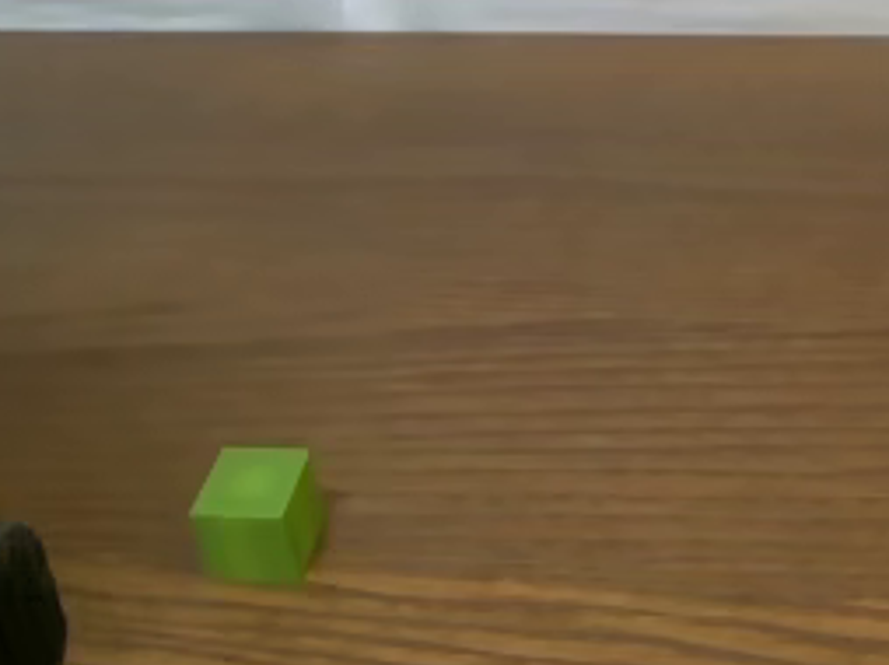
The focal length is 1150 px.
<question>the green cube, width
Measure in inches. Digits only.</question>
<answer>1.4</answer>
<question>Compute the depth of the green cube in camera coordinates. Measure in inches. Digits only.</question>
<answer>12.2</answer>
